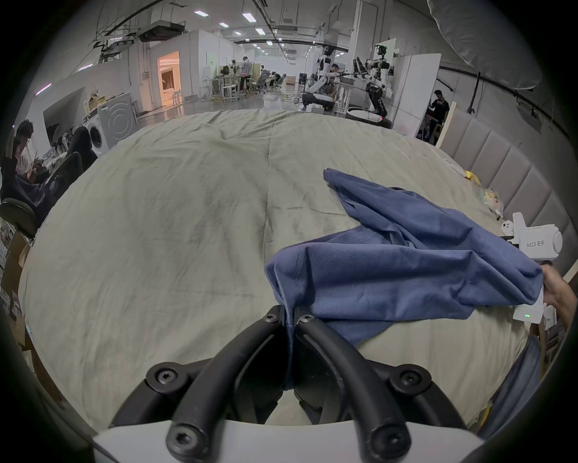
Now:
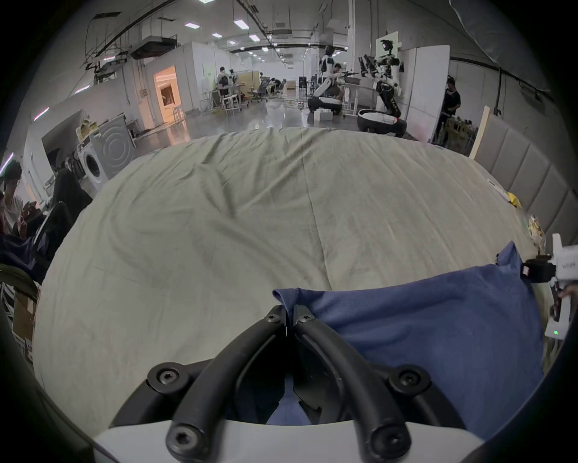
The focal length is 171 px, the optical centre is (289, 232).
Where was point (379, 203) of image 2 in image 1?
[317, 142]
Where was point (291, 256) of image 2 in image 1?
[255, 152]
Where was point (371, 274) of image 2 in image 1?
[298, 160]
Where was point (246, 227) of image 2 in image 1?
[234, 144]
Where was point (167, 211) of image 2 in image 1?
[184, 142]
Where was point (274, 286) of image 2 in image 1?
[244, 159]
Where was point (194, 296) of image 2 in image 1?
[200, 164]
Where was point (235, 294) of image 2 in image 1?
[223, 162]
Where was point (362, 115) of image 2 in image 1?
[350, 112]
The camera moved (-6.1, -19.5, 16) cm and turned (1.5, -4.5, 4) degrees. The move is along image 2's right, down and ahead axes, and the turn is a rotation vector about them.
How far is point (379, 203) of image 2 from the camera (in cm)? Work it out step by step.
In image 1: (317, 142)
Lens distortion: too large to triangulate
Depth by eye ≈ 27.1 cm
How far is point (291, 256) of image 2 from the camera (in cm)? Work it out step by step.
In image 1: (255, 152)
Lens distortion: too large to triangulate
Depth by eye ≈ 20.5 cm
